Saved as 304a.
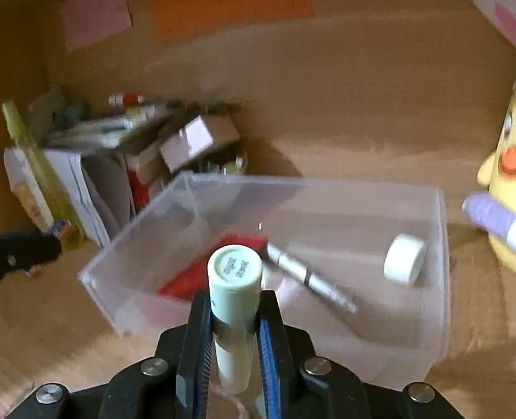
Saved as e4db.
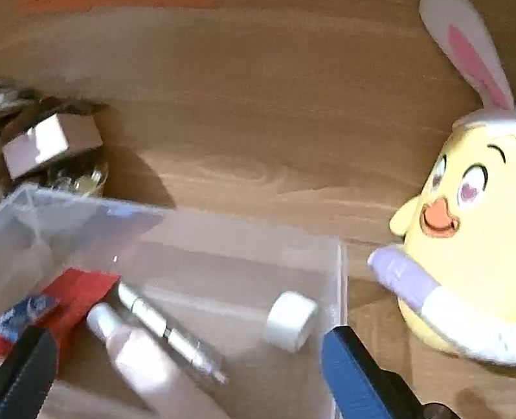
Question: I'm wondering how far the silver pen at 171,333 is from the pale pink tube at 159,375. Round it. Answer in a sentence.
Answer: A string stretched from the pale pink tube at 159,375 to the silver pen at 171,333 would measure 4 cm.

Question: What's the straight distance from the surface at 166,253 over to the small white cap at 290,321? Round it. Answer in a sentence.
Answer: The direct distance between the surface at 166,253 and the small white cap at 290,321 works out to 11 cm.

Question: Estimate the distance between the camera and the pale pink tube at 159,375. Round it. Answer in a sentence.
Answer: The pale pink tube at 159,375 lies at roughly 23 cm from the camera.

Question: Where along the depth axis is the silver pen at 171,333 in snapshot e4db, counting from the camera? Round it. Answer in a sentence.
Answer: In camera coordinates, the silver pen at 171,333 in snapshot e4db has a depth of 26 cm.

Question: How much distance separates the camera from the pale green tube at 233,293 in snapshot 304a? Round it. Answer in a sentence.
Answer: Seen from the camera, the pale green tube at 233,293 in snapshot 304a lies at a depth of 10 cm.

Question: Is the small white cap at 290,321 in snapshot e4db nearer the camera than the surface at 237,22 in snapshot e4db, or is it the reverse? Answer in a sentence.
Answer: The nearer to the camera, of the small white cap at 290,321 in snapshot e4db and the surface at 237,22 in snapshot e4db, is the small white cap at 290,321 in snapshot e4db.

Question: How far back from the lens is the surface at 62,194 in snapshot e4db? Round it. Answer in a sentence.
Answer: The surface at 62,194 in snapshot e4db has a depth from the camera of 29 cm.

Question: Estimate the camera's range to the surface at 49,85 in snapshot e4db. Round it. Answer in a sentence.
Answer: Along the camera's viewing axis, the surface at 49,85 in snapshot e4db is 36 cm out.

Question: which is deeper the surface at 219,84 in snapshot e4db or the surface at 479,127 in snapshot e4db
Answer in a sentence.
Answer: Of the surface at 219,84 in snapshot e4db and the surface at 479,127 in snapshot e4db, the one sitting further away is the surface at 219,84 in snapshot e4db.

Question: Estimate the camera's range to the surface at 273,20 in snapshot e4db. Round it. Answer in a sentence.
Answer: Judging by eye, the surface at 273,20 in snapshot e4db is 31 cm from the camera.

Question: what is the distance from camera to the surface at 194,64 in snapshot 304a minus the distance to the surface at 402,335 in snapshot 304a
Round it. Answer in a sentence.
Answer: Measured from the camera, the surface at 194,64 in snapshot 304a sits behind the surface at 402,335 in snapshot 304a by 17 cm.

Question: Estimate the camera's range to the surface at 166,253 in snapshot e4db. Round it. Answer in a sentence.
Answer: The camera's distance to the surface at 166,253 in snapshot e4db comes out to 30 cm.

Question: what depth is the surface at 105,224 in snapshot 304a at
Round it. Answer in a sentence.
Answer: The distance between the lens and the surface at 105,224 in snapshot 304a is 38 cm.

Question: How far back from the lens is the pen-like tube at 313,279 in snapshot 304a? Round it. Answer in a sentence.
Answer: Judging by eye, the pen-like tube at 313,279 in snapshot 304a is 28 cm from the camera.

